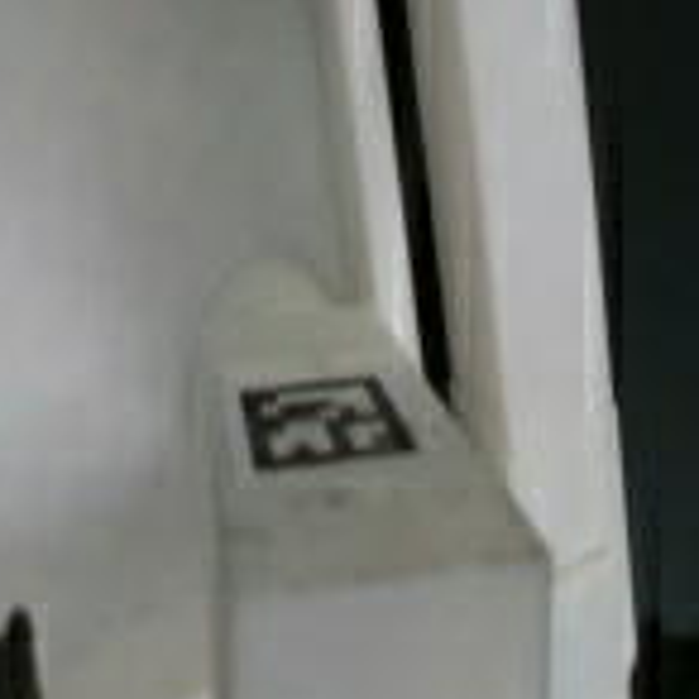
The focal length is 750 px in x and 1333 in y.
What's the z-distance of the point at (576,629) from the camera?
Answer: Roughly 14.6 centimeters from the viewpoint.
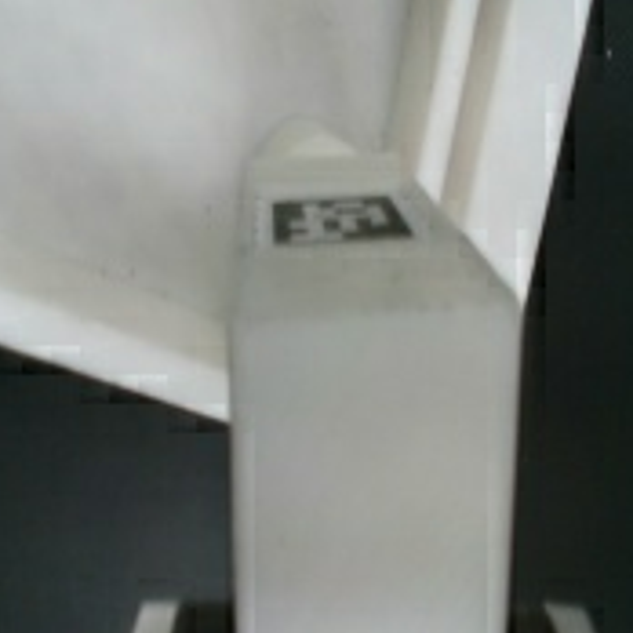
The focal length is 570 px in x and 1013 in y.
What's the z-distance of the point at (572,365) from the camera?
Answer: Roughly 18.5 centimeters from the viewpoint.
